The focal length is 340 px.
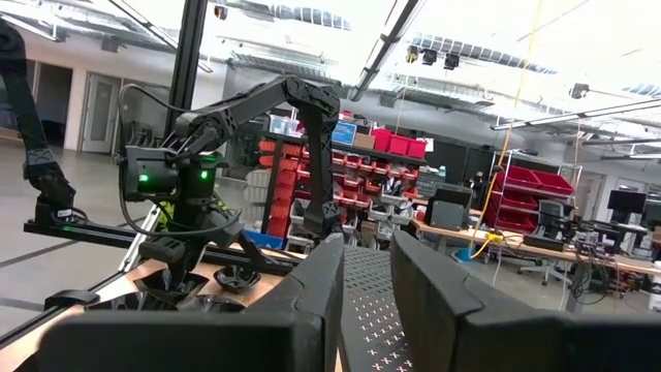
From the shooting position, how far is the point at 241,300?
1.908ft

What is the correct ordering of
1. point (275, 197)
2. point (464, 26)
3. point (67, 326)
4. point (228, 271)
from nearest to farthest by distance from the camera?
point (67, 326) < point (228, 271) < point (275, 197) < point (464, 26)

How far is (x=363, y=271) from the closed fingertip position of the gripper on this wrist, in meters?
0.295

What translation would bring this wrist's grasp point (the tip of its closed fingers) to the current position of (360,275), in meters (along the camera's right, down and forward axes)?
(0.022, 0.080, 0.269)

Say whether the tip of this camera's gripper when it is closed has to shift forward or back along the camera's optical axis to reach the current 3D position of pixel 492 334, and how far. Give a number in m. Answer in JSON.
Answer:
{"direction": "back", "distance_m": 0.059}

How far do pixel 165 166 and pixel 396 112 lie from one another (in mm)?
4677

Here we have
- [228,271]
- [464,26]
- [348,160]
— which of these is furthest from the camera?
[464,26]

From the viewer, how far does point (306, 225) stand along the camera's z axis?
732mm

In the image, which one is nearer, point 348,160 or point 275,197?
point 348,160

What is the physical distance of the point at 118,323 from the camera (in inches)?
1.38

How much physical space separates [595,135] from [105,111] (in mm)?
7055

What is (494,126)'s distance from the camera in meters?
4.834

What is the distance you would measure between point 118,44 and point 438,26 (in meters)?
4.419

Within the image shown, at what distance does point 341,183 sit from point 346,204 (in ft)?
0.488

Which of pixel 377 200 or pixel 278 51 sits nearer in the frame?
pixel 377 200

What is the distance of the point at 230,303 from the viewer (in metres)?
0.515

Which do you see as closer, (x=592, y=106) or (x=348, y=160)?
(x=348, y=160)

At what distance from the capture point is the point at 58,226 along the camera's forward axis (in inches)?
28.07

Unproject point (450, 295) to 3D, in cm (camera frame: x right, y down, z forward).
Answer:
(2.3, 2.1, 6.5)

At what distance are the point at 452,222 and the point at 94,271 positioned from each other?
2.508 m

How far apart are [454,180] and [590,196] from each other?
1971mm

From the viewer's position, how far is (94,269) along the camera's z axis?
7.652ft

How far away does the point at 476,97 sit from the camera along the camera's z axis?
4.625m

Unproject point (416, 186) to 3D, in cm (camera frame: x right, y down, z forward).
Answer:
(61.3, -1.1, 242.1)

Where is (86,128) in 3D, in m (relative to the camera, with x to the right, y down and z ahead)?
(-3.613, -0.873, 4.879)

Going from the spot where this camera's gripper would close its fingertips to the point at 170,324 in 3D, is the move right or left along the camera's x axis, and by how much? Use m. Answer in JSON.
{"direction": "left", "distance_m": 0.027}

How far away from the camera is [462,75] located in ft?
14.566
